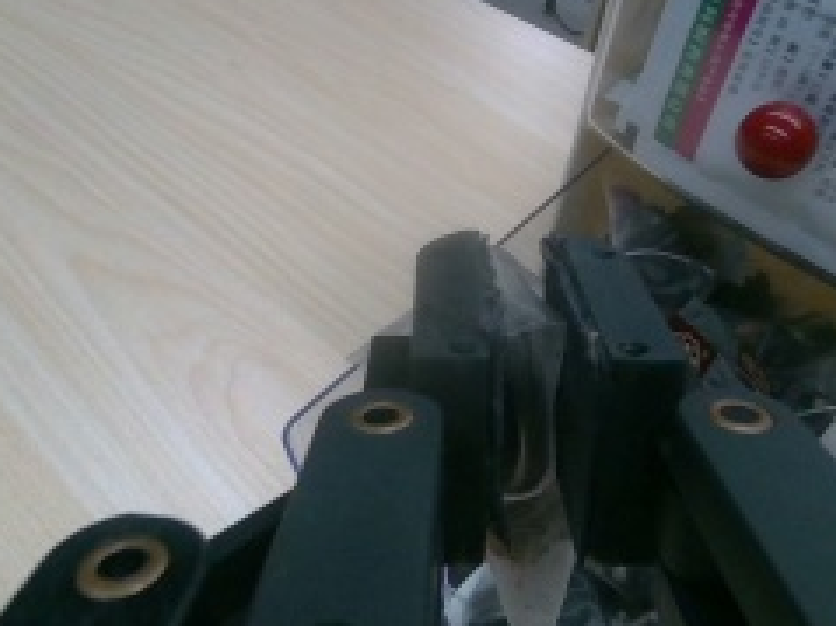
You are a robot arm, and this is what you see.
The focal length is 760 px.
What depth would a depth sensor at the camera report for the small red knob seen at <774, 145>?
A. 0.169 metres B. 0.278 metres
A.
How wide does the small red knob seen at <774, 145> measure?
0.016 metres
